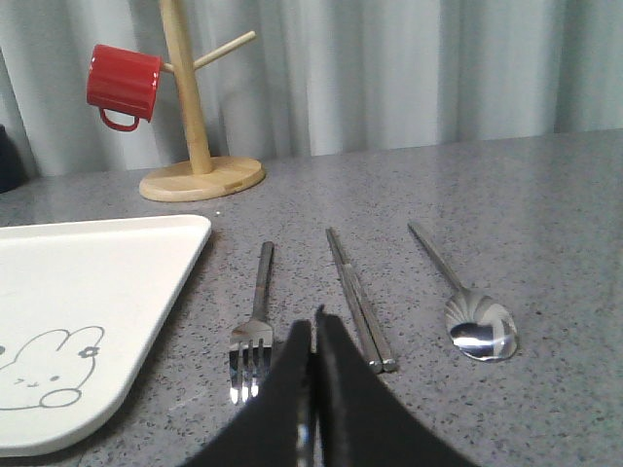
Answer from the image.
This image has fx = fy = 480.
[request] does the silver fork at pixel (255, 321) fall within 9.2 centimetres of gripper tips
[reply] no
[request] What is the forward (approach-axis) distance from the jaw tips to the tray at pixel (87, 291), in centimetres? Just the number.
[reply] 21.4
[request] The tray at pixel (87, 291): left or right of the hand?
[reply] left
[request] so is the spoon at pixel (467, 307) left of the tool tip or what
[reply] no
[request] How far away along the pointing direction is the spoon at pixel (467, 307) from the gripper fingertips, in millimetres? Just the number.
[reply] 152
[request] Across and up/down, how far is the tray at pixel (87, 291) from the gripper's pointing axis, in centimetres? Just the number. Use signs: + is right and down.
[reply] (-16.7, 10.1)
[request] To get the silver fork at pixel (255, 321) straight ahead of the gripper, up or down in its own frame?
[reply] down
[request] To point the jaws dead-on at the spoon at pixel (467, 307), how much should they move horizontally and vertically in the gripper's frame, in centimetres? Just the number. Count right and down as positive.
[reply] (9.0, 7.7)
